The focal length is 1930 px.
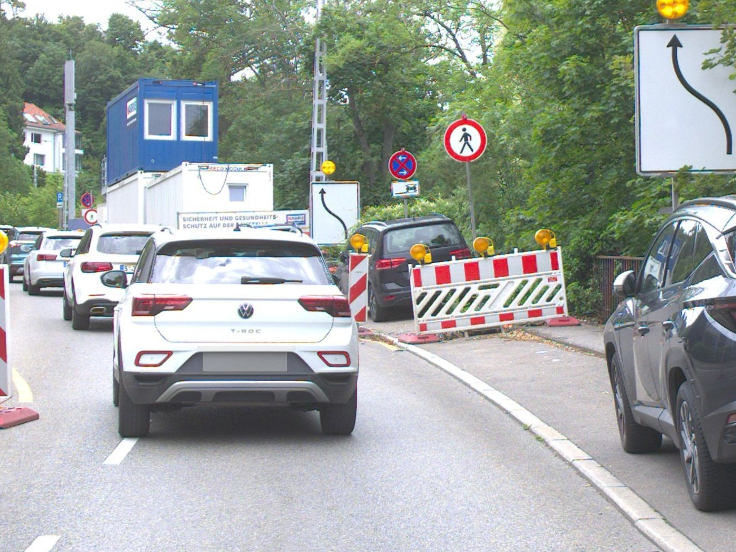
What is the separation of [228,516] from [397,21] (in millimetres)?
45603

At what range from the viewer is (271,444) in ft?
46.1

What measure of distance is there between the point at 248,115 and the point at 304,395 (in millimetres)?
56162

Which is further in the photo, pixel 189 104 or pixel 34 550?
pixel 189 104

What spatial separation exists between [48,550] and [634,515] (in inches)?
129

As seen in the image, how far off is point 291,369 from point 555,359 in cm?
856

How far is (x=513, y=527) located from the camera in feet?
34.2

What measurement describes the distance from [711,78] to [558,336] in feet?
16.2

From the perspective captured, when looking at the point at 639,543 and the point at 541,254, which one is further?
the point at 541,254

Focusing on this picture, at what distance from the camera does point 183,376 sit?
43.8ft

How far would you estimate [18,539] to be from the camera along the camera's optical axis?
9913mm

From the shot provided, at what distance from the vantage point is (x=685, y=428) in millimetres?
11016

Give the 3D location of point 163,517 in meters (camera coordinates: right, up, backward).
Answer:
(-1.13, -1.32, -10.72)

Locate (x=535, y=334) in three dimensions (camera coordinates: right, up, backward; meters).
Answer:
(2.22, -0.78, -25.54)

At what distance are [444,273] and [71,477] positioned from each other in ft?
47.5

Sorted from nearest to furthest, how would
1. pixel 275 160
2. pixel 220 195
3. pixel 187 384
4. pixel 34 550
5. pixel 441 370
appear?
pixel 34 550
pixel 187 384
pixel 441 370
pixel 220 195
pixel 275 160

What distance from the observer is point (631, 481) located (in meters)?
11.7

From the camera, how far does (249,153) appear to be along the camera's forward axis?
58.4 m

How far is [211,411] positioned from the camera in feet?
44.1

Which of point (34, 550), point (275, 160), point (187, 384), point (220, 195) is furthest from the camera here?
point (275, 160)

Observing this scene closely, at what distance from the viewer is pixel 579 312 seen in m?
28.7

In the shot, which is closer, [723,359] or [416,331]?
[723,359]

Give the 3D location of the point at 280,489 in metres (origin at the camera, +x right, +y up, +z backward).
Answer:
(-0.53, -1.28, -11.71)
